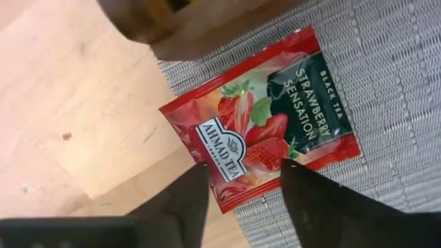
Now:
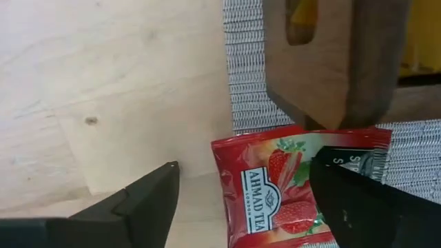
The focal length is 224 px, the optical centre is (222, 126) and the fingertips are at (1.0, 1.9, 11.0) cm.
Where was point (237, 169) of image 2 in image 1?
[191, 126]
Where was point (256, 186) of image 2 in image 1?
[214, 137]
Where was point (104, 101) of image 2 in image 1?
[69, 116]
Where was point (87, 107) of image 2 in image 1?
[59, 125]
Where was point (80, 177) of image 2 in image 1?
[77, 187]
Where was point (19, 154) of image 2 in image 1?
[27, 183]
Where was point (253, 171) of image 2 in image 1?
[206, 124]
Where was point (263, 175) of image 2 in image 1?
[217, 125]
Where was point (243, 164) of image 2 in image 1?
[195, 121]
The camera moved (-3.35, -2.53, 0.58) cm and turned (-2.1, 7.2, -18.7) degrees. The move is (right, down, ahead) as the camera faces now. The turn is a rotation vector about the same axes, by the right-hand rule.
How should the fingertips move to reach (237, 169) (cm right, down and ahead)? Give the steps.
Match in image 1: (191, 126)
Lens distortion: small
Corrected for the turn = (191, 126) rotated by (2.1, -7.2, 18.7) degrees = (165, 103)
Parallax in x = 165 - 237 = -72 px
Pixels from centre = 165 - 222 = -57 px
Depth = (focal length * move right - pixels from centre * move ahead) / parallax = (224 * (-3.35) - (-57) * 0.58) / (-72) = (-750.4 - (-33.06)) / (-72) = -717.34 / (-72) = 10.0 cm
Right of the camera = (x - centre x) * depth / focal length = (237 - 222) * 10.0 / 224 = 0.7 cm
Down from the camera = (y - centre y) * depth / focal length = (169 - 126) * 10.0 / 224 = 1.9 cm
From the fingertips = (right, down, depth) - fingertips = (0.7, 1.9, 10.0) - (1.0, 1.9, 11.0) = (-0.3, 0.0, -1.0) cm
Would the fingertips close on that exact spot? yes
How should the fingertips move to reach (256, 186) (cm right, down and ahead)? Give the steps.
Match in image 1: (214, 137)
Lens distortion: small
Corrected for the turn = (214, 137) rotated by (2.1, -7.2, 18.7) degrees = (184, 121)
Parallax in x = 184 - 256 = -72 px
Pixels from centre = 184 - 222 = -38 px
Depth = (focal length * move right - pixels from centre * move ahead) / parallax = (224 * (-3.35) - (-38) * 0.58) / (-72) = (-750.4 - (-22.04)) / (-72) = -728.36 / (-72) = 10.1 cm
Right of the camera = (x - centre x) * depth / focal length = (256 - 222) * 10.1 / 224 = 1.5 cm
Down from the camera = (y - centre y) * depth / focal length = (186 - 126) * 10.1 / 224 = 2.7 cm
From the fingertips = (right, down, depth) - fingertips = (1.5, 2.7, 10.1) - (1.0, 1.9, 11.0) = (0.5, 0.8, -0.9) cm
Would the fingertips close on that exact spot? yes
